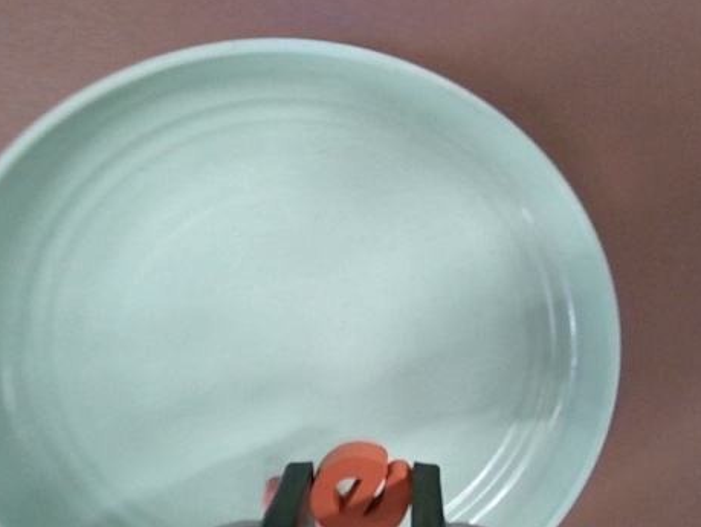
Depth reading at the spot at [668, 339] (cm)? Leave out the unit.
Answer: 20.2
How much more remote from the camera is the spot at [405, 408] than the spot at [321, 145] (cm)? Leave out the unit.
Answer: 2.7
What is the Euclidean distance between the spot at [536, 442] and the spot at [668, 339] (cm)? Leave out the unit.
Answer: 6.1
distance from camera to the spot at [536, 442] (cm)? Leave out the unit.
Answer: 19.7
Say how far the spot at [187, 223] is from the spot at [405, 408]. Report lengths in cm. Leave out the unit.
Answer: 9.3
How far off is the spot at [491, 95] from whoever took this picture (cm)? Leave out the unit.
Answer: 17.8
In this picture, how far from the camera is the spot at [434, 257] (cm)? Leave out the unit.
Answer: 18.5
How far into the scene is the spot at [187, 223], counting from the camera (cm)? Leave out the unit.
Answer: 18.1
